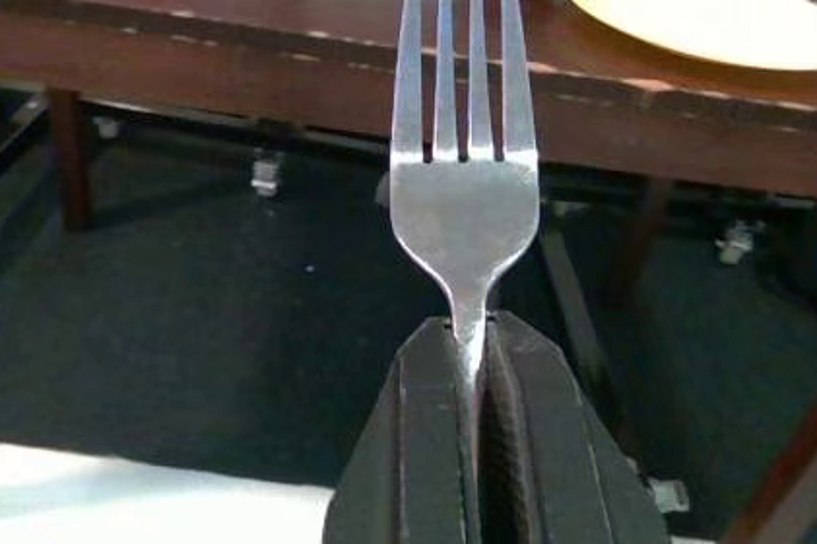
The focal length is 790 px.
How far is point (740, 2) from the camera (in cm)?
59.8
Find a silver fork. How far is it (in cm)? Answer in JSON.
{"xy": [462, 208], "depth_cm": 11.7}
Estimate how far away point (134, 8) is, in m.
0.463
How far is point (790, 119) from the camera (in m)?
0.482
